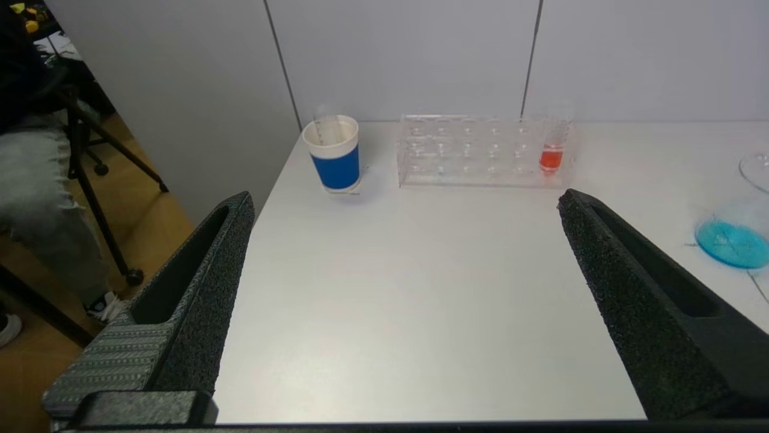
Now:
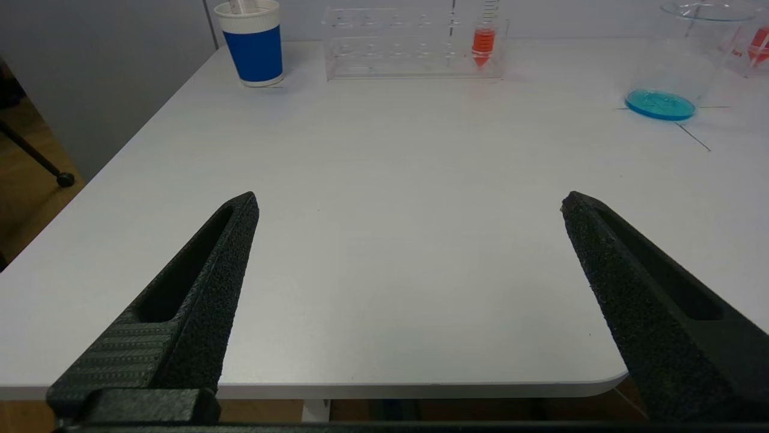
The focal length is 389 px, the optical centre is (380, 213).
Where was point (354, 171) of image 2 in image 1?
[421, 318]
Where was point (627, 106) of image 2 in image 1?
[696, 241]
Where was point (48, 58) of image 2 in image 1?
[164, 129]
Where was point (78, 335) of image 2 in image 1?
out of view
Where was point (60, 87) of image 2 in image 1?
[172, 150]
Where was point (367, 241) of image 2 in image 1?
[430, 408]
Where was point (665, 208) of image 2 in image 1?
hidden
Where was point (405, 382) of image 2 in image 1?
out of view
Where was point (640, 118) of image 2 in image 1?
[708, 259]
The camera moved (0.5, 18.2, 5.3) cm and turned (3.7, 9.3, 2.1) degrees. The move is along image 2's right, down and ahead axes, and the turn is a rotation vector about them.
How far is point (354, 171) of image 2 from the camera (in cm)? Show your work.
Match in image 1: (421, 318)
Lens distortion: small
Corrected for the turn = (421, 318) rotated by (-3.7, -9.3, -2.1) degrees = (362, 344)
Shift in y = 344 - 171 = 173 px
Pixels from centre = 344 - 213 = 131 px
Depth = (focal length * move down - pixels from centre * move ahead) / shift = (389 * 18.2 - 131 * 5.3) / 173 = (7079.8 - 694.3) / 173 = 6385.5 / 173 = 36.9 cm
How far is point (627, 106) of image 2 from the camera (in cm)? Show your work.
Match in image 1: (696, 241)
Lens distortion: small
Corrected for the turn = (696, 241) rotated by (-3.7, -9.3, -2.1) degrees = (605, 253)
Shift in y = 253 - 106 = 147 px
Pixels from centre = 253 - 213 = 40 px
Depth = (focal length * move down - pixels from centre * move ahead) / shift = (389 * 18.2 - 40 * 5.3) / 147 = (7079.8 - 212) / 147 = 6867.8 / 147 = 46.7 cm
